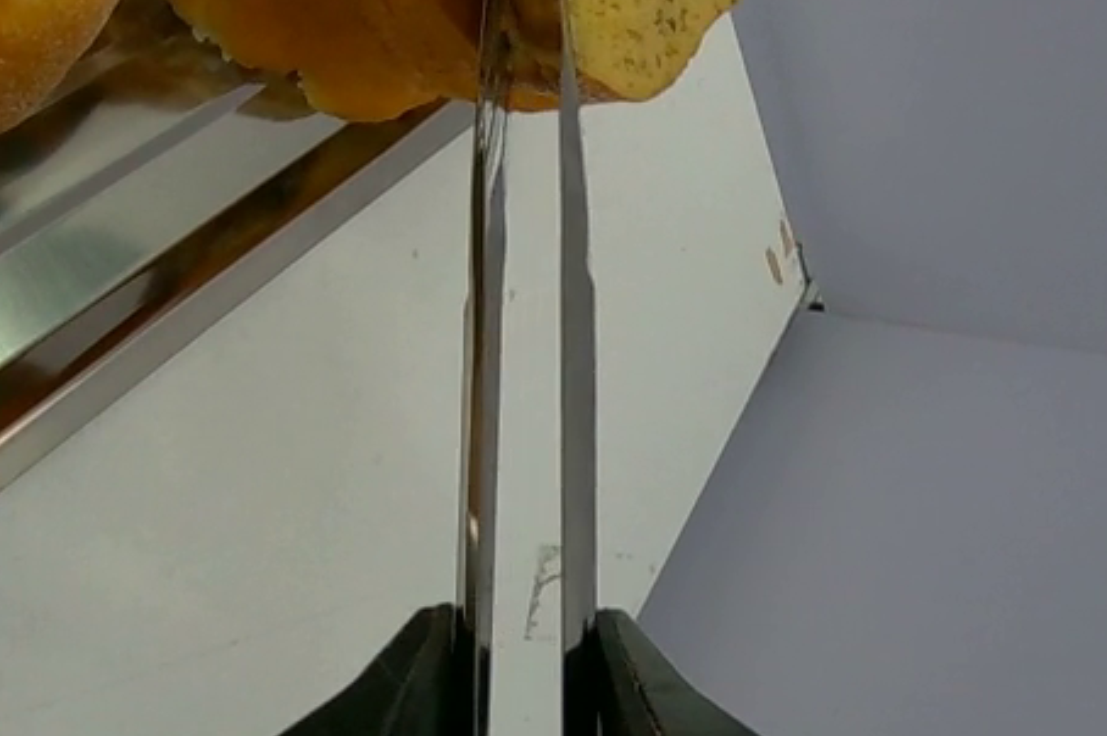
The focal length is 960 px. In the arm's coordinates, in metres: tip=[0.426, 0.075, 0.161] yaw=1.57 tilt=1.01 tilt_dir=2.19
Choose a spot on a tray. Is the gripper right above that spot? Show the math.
Tray: pixel (171, 181)
Spot straight below the gripper: (71, 414)
Error right in the image: about 0.040 m
Error up in the image: about 0.051 m
Image right, in the arm's axes = (cos(yaw), sin(yaw)) = (cos(1.57), sin(1.57)) = (0.001, 1.000)
Image up, in the arm's axes = (-sin(yaw), cos(yaw)) = (-1.000, 0.001)
Move = error right * image right + error up * image up = 0.040 * (0.001, 1.000) + 0.051 * (-1.000, 0.001) = (-0.051, 0.040) m
New position = tip + move = (0.426, 0.075) + (-0.051, 0.040) = (0.375, 0.115) m
Length of the move = sqrt((-0.051)^2 + 0.040^2) = 0.065 m
Lined up (within 0.02 m)? 0.065 >= 0.02, so no
